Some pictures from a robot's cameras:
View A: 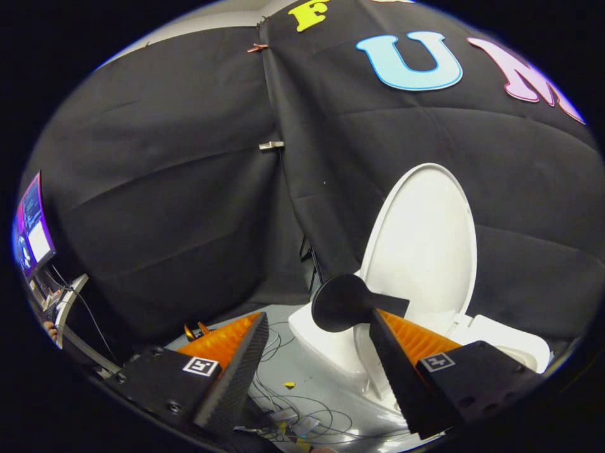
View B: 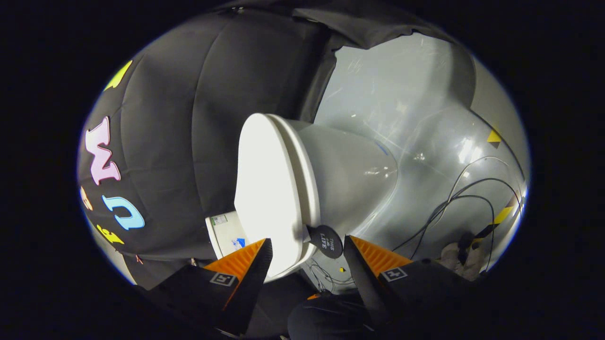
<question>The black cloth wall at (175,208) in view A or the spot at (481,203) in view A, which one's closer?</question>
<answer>The spot at (481,203) in view A</answer>
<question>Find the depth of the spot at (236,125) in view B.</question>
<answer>0.553 m</answer>
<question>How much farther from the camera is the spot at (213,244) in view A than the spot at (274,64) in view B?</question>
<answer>0.406 m</answer>
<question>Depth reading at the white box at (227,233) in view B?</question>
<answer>0.474 m</answer>
